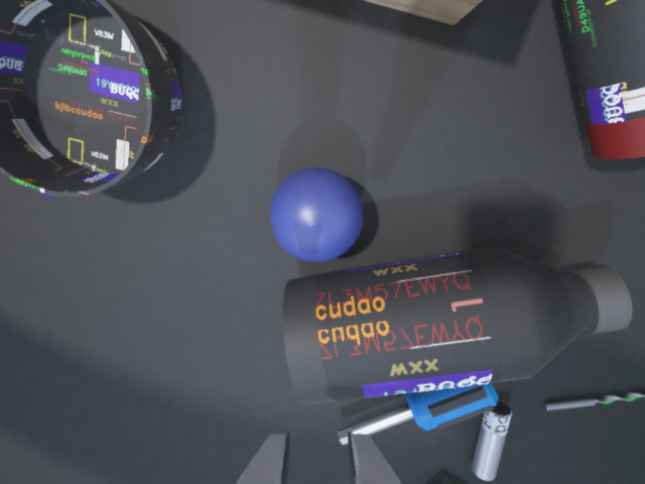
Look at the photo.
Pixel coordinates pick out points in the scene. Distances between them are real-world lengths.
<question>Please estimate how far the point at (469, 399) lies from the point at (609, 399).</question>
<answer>9 cm.</answer>
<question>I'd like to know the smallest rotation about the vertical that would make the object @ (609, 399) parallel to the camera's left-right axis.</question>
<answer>12 deg.</answer>
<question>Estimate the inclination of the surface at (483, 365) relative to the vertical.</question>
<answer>80 deg.</answer>
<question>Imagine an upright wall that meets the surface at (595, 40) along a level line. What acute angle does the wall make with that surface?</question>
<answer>17 deg.</answer>
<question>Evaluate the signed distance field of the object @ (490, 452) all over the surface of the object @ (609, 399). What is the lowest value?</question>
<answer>2 cm.</answer>
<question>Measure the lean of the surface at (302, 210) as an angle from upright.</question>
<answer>67 deg.</answer>
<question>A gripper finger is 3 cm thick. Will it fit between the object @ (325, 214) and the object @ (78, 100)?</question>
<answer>Yes.</answer>
